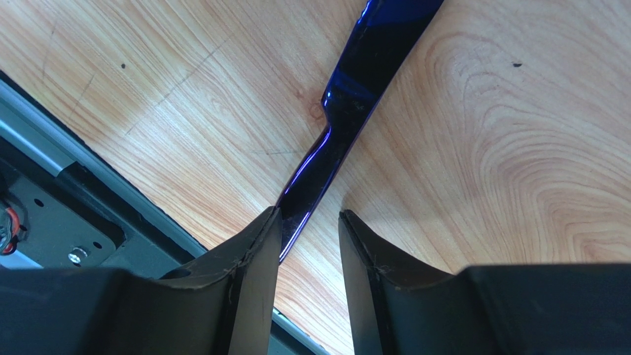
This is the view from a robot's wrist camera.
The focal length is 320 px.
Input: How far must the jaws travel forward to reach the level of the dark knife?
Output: 1.9cm
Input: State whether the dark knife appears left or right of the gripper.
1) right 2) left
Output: 1)
